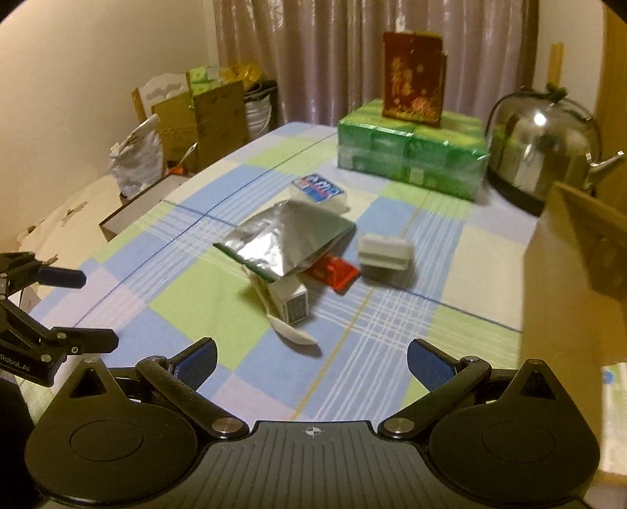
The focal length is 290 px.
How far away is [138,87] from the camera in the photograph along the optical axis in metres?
1.039

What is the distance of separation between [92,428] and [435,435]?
2.99 inches

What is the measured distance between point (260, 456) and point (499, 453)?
4.8 cm

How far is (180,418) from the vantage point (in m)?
0.059

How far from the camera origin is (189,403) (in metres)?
0.067

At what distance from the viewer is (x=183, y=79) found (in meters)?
1.106

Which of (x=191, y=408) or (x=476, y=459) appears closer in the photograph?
(x=476, y=459)

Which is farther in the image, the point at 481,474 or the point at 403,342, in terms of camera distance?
the point at 403,342

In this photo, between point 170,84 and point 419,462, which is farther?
point 170,84

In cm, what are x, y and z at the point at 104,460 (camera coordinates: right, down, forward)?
(-4.0, 3.5, 4.0)

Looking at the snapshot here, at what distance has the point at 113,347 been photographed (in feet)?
0.928

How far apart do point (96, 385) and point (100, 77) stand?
1563mm

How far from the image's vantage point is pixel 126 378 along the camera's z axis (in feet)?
0.242

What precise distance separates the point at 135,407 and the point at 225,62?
5.128ft

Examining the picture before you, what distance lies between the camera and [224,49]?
1066 millimetres

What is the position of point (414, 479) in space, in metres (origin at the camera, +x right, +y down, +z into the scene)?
(0.019, 0.036, 0.043)

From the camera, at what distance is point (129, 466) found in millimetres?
41
